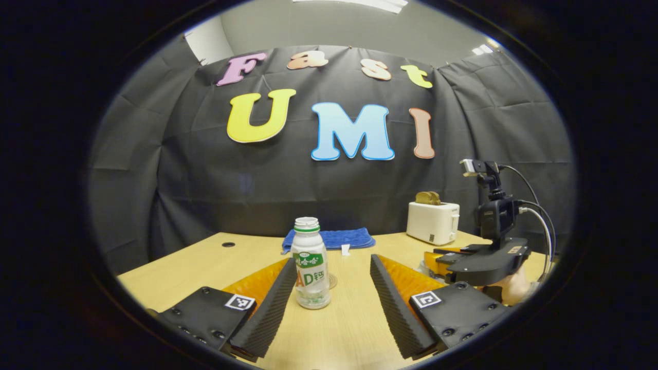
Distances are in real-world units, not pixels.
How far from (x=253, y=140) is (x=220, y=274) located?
0.63m

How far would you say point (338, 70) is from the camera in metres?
0.67

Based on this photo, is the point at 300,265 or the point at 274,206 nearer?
the point at 300,265

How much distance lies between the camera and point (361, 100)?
67.7 cm

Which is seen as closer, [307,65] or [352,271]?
[352,271]

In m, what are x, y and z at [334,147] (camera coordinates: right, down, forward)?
(0.017, -0.203, 0.676)

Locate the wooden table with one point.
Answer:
(355,334)

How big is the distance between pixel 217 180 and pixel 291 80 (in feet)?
2.27

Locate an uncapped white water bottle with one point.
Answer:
(310, 267)

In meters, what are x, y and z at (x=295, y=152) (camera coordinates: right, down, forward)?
(-0.149, -0.177, 0.674)

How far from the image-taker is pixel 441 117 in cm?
69.1

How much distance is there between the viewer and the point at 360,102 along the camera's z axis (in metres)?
0.68

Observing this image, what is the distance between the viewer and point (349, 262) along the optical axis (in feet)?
1.47

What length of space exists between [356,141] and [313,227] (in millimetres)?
549

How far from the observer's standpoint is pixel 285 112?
0.66m

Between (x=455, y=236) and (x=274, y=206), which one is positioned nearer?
(x=455, y=236)

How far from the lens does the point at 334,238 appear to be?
62.1 centimetres

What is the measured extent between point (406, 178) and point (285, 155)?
0.55 metres

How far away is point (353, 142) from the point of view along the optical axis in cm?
67.5
